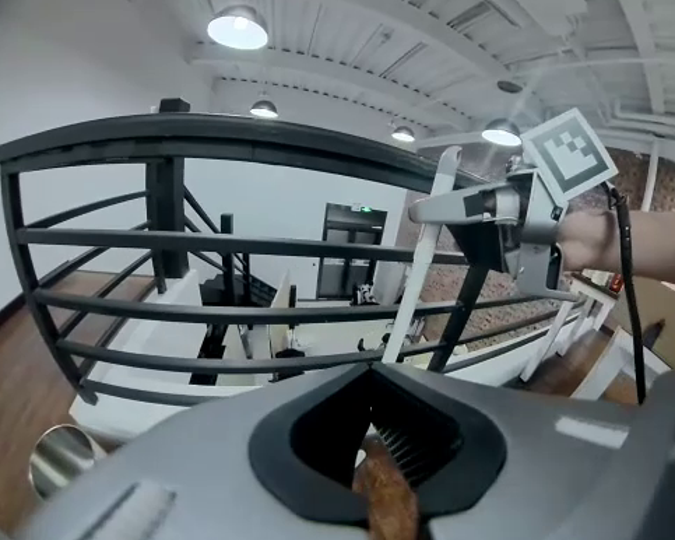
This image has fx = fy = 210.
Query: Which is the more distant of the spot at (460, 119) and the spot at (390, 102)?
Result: The spot at (390, 102)
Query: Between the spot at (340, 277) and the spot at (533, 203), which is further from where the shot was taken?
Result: The spot at (340, 277)
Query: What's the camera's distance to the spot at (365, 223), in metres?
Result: 6.36 m
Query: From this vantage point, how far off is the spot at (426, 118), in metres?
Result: 4.49 m
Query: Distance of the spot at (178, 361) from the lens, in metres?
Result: 0.51 m
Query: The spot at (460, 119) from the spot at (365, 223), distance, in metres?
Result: 3.84 m
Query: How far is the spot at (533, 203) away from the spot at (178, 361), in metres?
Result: 0.79 m
